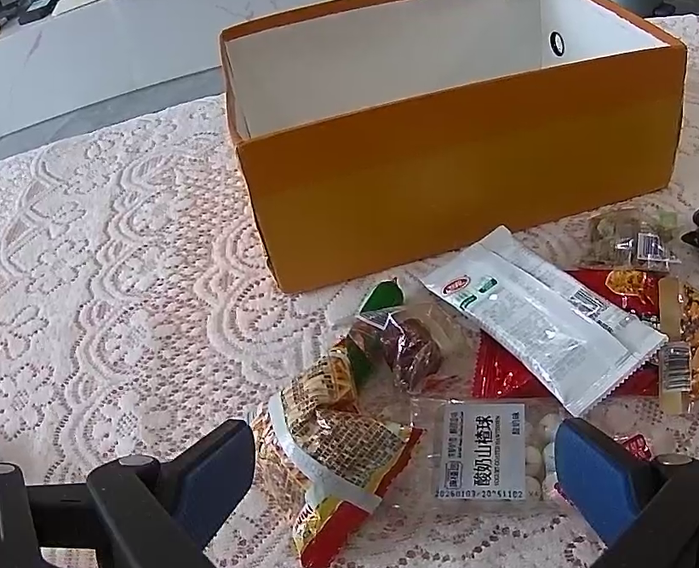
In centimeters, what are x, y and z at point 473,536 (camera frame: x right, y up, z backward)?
(5.6, -11.7, -27.3)

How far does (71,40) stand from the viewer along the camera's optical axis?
5.228 ft

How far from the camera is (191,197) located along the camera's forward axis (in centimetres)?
51.6

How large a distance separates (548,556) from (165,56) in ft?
5.728

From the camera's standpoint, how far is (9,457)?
350mm

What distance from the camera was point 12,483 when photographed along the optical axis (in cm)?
8.5

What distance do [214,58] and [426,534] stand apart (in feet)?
5.553

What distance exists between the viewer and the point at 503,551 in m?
0.265

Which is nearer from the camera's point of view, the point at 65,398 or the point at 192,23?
the point at 65,398

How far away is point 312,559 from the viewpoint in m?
0.270

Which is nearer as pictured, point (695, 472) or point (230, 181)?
point (695, 472)

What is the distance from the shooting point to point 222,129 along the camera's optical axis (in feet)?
1.957

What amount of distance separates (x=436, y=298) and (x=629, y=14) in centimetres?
25.6

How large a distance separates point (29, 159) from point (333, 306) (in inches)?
17.91

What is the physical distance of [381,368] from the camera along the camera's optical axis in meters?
0.342

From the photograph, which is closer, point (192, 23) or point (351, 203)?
point (351, 203)

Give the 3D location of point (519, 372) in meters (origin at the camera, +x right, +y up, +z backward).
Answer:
(0.086, -0.045, -0.314)

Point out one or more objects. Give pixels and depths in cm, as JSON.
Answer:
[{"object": "white label", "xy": [487, 452], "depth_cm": 28.6}, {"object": "crinkled red-and-yellow wrapped snack", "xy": [329, 452], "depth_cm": 26.7}]
